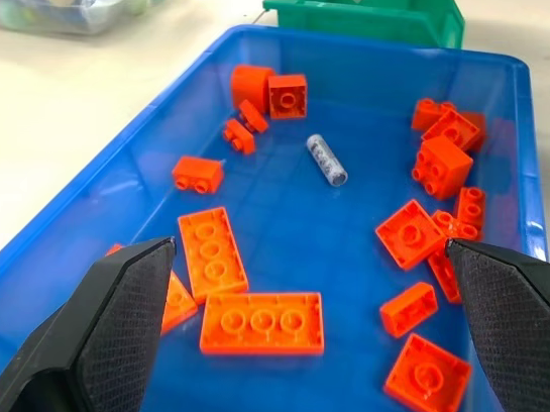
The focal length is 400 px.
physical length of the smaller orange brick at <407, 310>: 3 cm
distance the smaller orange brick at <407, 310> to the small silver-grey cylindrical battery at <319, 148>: 13 cm
